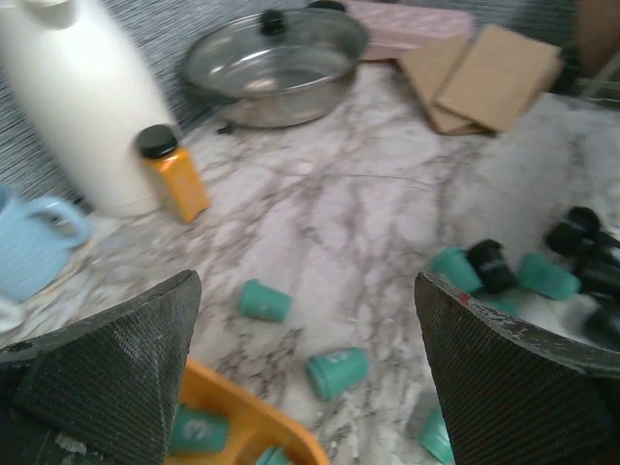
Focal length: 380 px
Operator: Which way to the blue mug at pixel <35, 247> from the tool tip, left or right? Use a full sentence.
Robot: To center on the blue mug at pixel <35, 247>, the arm must translate left.
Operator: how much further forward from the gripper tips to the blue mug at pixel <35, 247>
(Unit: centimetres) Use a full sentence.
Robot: The along-axis distance from the fingertips to the blue mug at pixel <35, 247> works out to 14.7 centimetres.
